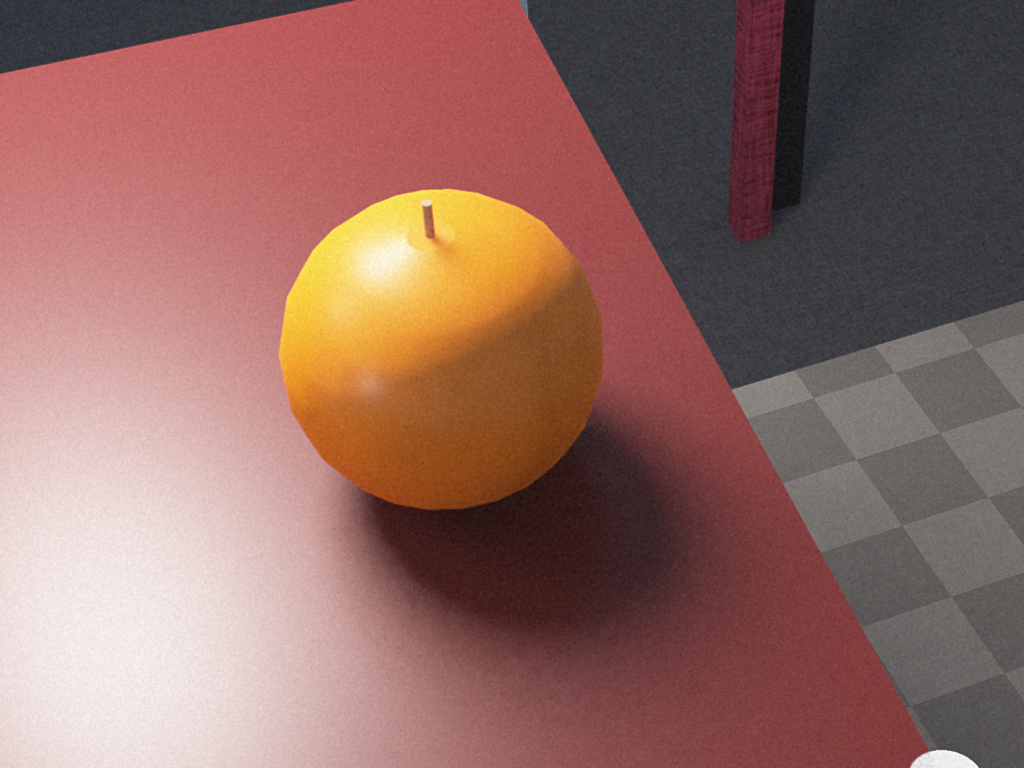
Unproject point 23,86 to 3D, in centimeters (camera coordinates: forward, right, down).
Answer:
(62.2, -16.5, -10.0)

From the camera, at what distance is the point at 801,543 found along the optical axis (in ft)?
1.523

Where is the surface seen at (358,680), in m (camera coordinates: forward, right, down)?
(0.441, -0.037, 0.071)

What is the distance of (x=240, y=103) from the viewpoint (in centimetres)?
60.9

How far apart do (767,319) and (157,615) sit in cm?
151.8

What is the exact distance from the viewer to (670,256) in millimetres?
2007

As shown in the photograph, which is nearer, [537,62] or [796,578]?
[796,578]

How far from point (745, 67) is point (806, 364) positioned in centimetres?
30.7

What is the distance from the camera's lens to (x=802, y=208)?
2053mm

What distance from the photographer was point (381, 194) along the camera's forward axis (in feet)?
1.875

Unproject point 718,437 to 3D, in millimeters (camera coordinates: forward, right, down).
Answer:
(491, 55, 14)

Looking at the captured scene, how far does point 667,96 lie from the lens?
7.261 feet

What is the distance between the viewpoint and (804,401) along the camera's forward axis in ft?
3.069

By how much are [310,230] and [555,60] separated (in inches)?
69.13

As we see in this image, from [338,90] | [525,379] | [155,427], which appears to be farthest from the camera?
[338,90]

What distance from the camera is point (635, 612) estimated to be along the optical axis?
451 mm

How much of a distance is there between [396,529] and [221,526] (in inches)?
1.80

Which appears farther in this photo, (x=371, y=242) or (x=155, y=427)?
(x=155, y=427)

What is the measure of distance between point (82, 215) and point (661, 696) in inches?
9.91

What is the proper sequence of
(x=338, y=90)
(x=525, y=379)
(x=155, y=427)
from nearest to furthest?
(x=525, y=379) < (x=155, y=427) < (x=338, y=90)

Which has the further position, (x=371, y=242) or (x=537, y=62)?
(x=537, y=62)

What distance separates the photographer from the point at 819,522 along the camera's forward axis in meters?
0.878

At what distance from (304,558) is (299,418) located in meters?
0.038
